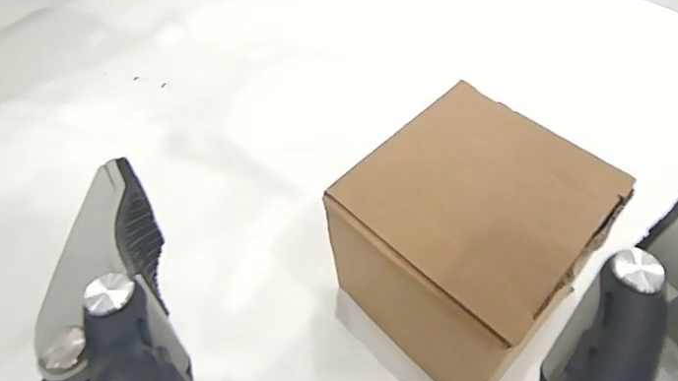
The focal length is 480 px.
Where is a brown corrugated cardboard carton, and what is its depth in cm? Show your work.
Position in the image: (472, 219)
Edge pixels: (369, 155), (557, 300)
Apparent size = sqrt((557 - 369)^2 + (300 - 155)^2) = 237 px
Physical size: about 7.6 cm
Depth = focal length * physical size / apparent size = 480 * 7.6 / 237 = 15.4 cm
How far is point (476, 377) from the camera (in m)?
0.165
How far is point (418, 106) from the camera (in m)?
0.313
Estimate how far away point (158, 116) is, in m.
0.308
